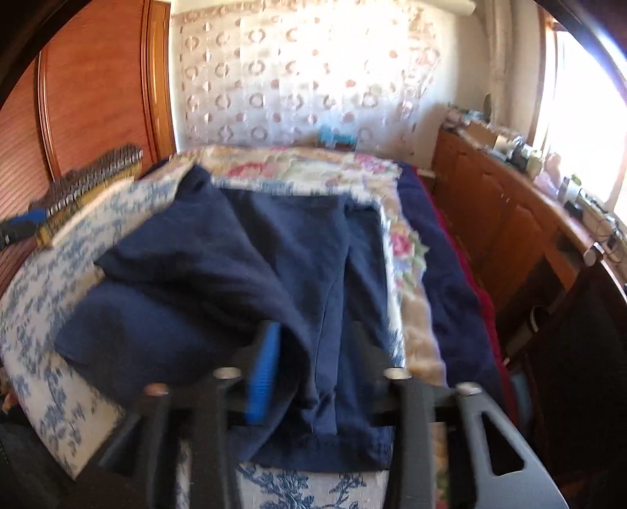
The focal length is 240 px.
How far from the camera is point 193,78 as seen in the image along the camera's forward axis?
5.157 feet

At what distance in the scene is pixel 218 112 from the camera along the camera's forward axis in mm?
1819

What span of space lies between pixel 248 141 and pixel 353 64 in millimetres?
1164

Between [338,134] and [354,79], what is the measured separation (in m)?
0.54

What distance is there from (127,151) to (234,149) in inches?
40.60

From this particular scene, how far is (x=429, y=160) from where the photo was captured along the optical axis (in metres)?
2.00

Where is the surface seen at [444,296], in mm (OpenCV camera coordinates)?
(392, 66, 646)

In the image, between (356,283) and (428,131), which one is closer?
(356,283)

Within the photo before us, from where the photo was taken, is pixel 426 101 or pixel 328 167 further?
pixel 426 101

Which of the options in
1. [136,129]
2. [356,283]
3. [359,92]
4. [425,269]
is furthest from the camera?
[359,92]

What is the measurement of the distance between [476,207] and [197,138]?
2421 mm

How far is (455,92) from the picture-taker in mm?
1498

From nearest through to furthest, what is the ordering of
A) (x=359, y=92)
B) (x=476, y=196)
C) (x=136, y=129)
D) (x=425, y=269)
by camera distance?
(x=425, y=269), (x=136, y=129), (x=476, y=196), (x=359, y=92)

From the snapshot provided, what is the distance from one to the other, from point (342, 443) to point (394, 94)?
7.573ft

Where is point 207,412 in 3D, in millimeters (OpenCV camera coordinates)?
(-30, 42, 63)

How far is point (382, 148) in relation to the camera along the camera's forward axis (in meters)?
1.98

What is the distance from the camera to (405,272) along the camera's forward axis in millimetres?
709

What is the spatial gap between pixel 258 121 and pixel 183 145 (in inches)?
32.68

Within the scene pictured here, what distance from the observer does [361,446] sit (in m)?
0.14

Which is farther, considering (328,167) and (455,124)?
(455,124)

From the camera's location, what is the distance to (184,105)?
5.745 feet

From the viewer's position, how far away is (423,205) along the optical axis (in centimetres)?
105.2

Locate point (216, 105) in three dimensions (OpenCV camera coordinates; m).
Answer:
(-0.816, -1.505, 1.769)
